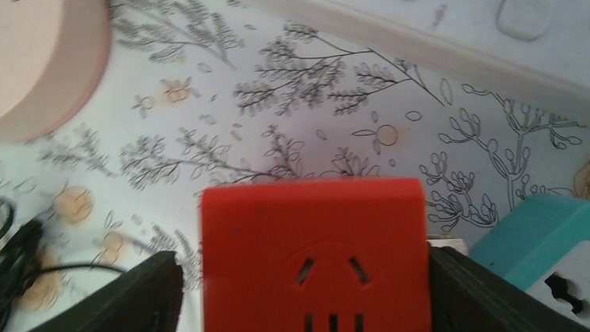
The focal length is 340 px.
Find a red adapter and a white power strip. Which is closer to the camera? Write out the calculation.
Red adapter: at (316, 248), depth ≈ 8.2 cm
White power strip: at (515, 23), depth ≈ 11.2 cm
Compare the depths: 8.2 < 11.2
Answer: red adapter
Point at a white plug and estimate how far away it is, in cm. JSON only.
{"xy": [37, 29], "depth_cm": 12.9}
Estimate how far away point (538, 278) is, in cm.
10.7
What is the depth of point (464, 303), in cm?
7.0
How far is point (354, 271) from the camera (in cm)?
8.2
